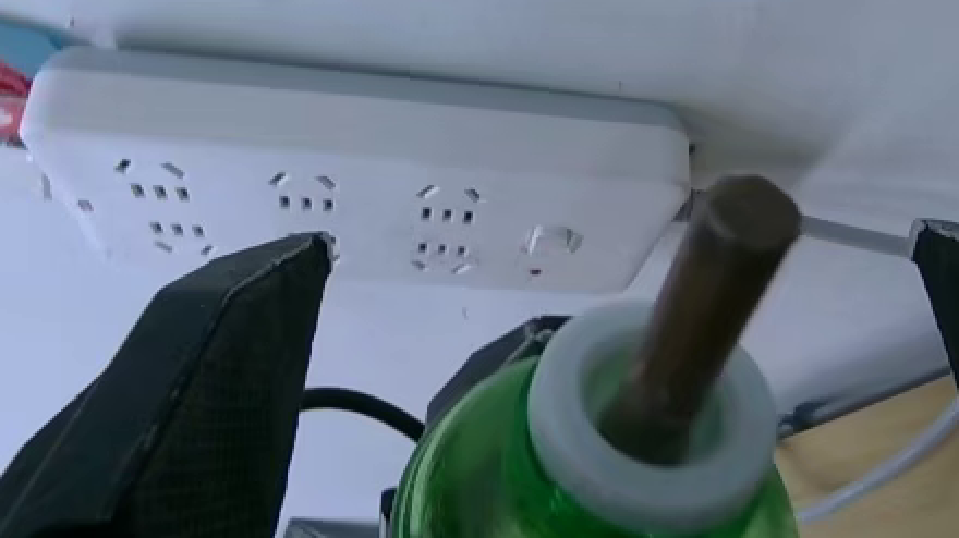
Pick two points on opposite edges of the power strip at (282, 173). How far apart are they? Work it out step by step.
True span ≈ 16.9 cm
Edges: (29, 150), (678, 209)
Apparent span = √((678 - 29)² + (209 - 150)²) = 652 px
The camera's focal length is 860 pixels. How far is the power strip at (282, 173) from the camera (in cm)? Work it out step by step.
Depth = focal length × true span / apparent span = 860 × 16.9 / 652 = 22.3 cm
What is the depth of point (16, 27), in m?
0.217
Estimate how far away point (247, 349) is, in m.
0.076
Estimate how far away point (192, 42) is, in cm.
22.4
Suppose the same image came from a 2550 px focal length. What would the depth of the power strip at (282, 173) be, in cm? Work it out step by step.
Depth = focal length × true span / apparent span = 2550 × 16.9 / 652 = 66.1 cm
